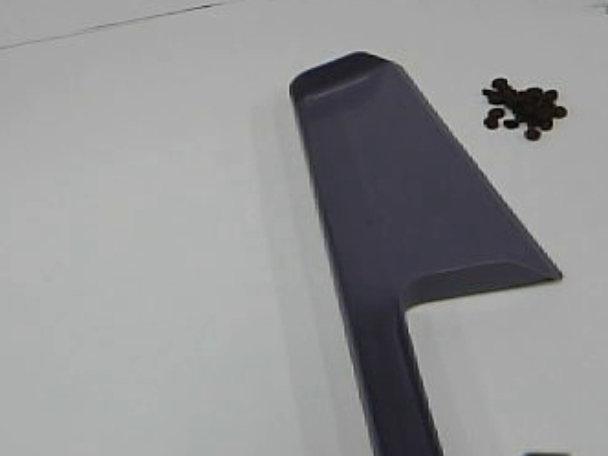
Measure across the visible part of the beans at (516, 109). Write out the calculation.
Actual span ≈ 4.1 cm
Edges: (489, 103), (556, 118)
Apparent span = sqrt((556 - 489)^2 + (118 - 103)^2) = 69 px
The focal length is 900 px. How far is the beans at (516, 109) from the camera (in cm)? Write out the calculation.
Distance from the camera = focal length * actual span / apparent span = 900 * 4.1 / 69 = 53.5 cm
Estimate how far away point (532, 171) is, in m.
0.511
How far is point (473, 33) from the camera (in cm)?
60.0
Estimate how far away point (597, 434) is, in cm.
40.0
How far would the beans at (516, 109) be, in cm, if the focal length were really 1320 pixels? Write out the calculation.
Distance from the camera = focal length * actual span / apparent span = 1320 * 4.1 / 69 = 78.4 cm
